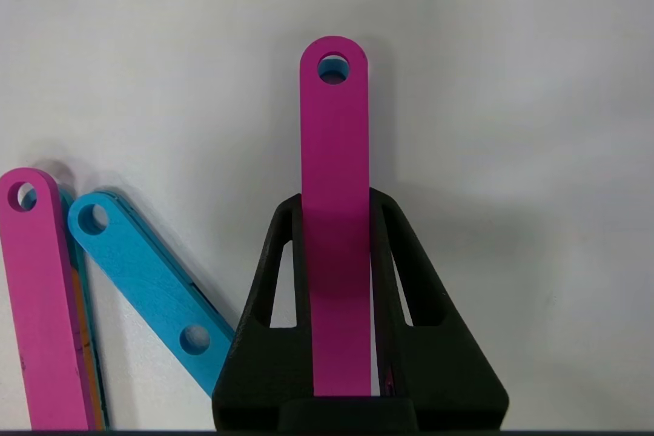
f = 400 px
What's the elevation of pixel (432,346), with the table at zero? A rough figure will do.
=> Its height is 5 centimeters.
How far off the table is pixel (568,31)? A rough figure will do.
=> It's 0 centimeters up.
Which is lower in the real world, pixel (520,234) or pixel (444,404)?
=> Pixel (520,234) is lower.
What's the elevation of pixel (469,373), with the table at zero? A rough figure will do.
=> It's 6 centimeters up.
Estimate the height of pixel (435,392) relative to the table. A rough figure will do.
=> It's 6 centimeters up.
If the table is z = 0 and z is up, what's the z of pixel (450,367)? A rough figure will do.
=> Its height is 5 centimeters.
